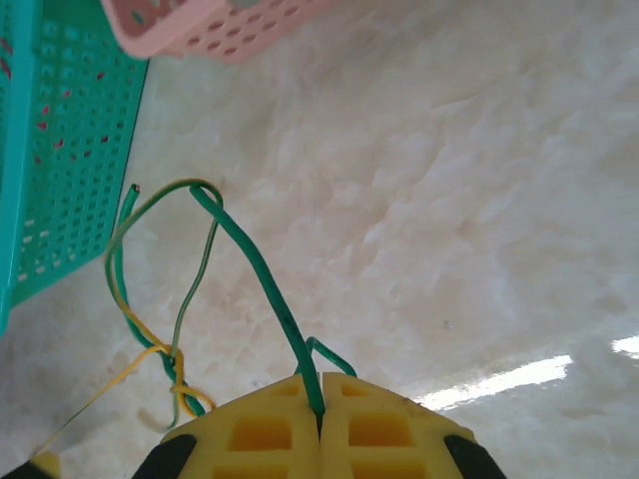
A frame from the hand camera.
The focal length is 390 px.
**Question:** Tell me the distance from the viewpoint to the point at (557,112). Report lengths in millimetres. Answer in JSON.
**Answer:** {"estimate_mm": 190}

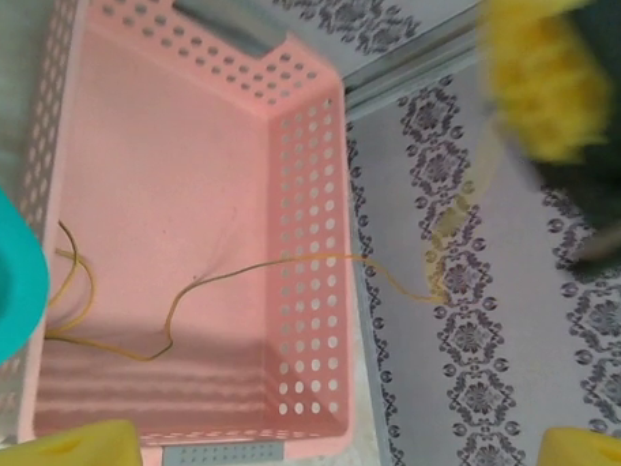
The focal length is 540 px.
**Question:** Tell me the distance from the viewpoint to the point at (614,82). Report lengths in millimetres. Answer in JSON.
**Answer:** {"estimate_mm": 142}

